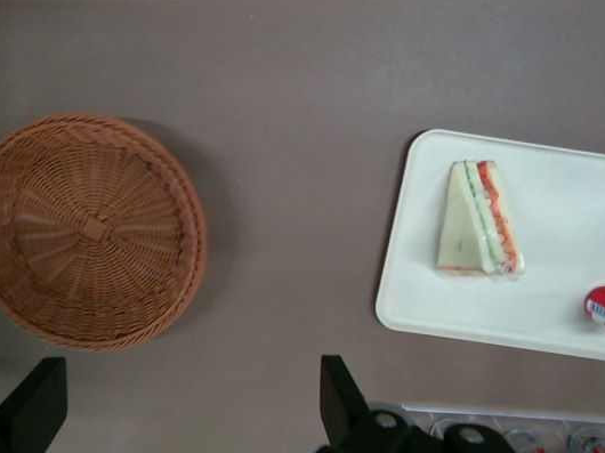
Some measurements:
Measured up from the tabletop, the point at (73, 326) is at 3.7 cm.
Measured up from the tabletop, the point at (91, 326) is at 3.5 cm.
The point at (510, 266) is 10.8 cm above the tabletop.
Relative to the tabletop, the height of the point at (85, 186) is 1.7 cm.
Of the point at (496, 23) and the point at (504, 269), the point at (504, 269) is higher.
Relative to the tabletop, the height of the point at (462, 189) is 3.1 cm.
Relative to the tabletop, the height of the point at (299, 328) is 0.0 cm.
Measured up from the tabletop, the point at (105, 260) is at 1.6 cm.
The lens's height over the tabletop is 54.7 cm.
